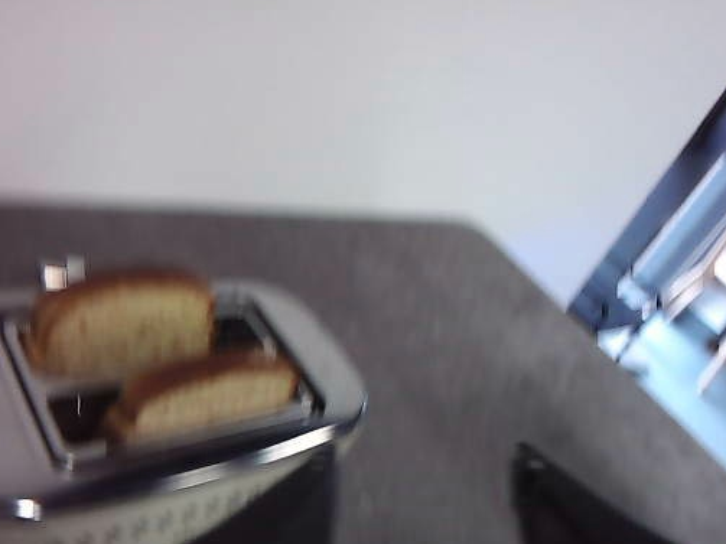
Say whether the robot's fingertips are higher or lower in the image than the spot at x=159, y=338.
The robot's fingertips are lower in the image.
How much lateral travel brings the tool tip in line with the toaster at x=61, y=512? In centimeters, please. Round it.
17 centimeters to the left or so.
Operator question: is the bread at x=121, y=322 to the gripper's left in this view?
Yes
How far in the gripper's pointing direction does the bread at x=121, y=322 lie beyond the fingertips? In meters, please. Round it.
About 0.24 meters along the axis.
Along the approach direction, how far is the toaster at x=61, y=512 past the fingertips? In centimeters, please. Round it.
Looks like 14 centimeters.
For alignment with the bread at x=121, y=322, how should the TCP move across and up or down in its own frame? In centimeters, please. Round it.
It's 18 centimeters to the left and 6 centimeters down.
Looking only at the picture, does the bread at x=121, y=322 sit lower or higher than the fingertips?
In the picture, the bread at x=121, y=322 appears higher than the fingertips.
